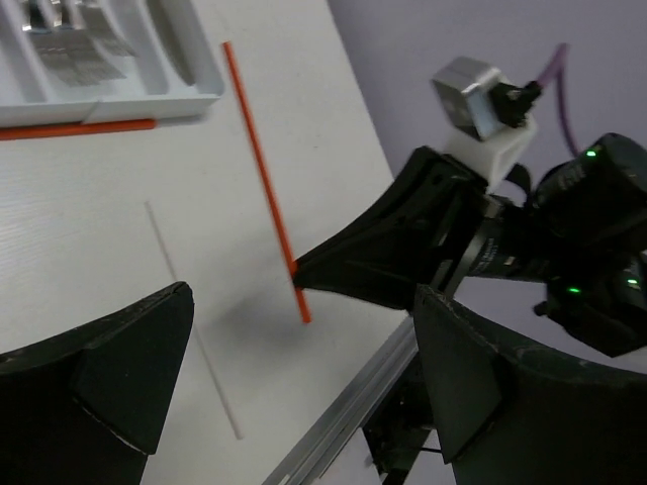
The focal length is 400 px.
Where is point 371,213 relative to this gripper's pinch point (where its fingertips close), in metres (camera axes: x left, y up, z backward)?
(-0.043, 0.039, -0.118)

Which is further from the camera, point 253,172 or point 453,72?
point 253,172

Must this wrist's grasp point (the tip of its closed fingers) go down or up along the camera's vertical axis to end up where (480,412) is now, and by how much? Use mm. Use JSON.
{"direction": "down", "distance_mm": 20}

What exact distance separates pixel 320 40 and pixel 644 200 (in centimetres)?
54.2

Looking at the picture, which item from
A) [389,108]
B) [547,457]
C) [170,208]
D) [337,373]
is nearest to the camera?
[547,457]

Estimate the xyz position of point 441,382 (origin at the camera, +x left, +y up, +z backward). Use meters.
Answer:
(-0.036, -0.040, -0.115)

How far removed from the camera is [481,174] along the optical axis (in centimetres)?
24.3

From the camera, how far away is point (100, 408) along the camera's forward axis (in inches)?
3.42

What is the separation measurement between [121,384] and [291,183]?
42.3 centimetres

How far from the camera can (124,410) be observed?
0.10m

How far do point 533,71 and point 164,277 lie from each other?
609 mm

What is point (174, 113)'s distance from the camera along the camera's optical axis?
378 mm

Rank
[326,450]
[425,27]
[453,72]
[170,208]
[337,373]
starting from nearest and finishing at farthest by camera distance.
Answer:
[453,72], [170,208], [326,450], [337,373], [425,27]

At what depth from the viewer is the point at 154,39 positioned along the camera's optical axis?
14.92 inches

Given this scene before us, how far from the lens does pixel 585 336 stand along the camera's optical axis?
0.29 meters

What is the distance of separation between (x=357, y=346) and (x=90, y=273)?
343 millimetres

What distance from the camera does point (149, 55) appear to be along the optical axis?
1.237ft

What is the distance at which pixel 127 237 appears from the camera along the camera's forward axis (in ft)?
1.08

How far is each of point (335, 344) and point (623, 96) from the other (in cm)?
53.2

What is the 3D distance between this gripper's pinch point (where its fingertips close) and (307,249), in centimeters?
35.2

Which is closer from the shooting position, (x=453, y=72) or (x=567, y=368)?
(x=567, y=368)

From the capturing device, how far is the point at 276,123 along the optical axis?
1.666ft

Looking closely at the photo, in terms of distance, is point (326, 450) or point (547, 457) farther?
point (326, 450)

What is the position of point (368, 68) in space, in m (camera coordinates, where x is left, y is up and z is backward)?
(-0.098, 0.333, -0.737)

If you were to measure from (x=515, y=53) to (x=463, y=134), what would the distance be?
0.48 meters

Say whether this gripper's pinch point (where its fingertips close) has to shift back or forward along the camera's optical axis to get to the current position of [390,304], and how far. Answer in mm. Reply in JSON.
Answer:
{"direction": "forward", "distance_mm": 127}

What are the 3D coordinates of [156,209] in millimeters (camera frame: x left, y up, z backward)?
(143, 33, -355)
